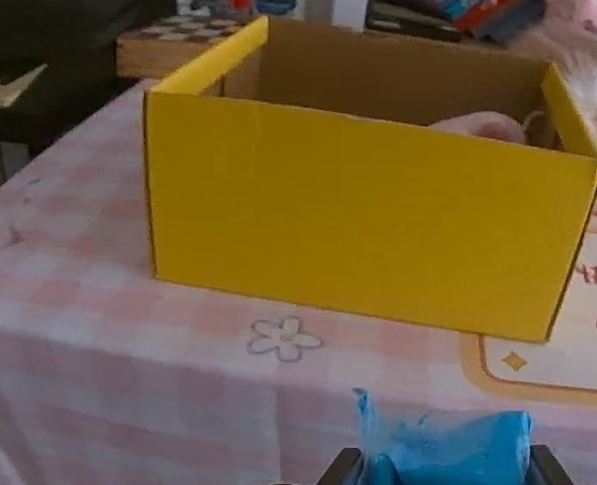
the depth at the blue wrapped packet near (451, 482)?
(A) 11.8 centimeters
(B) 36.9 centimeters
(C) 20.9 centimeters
A
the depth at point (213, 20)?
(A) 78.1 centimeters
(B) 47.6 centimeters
A
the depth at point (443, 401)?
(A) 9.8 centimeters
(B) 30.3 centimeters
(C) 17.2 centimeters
B
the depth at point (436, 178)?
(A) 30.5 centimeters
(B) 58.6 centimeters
A
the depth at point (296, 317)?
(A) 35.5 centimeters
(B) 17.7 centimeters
A
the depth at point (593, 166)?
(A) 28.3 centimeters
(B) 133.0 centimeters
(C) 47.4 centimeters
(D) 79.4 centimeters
A
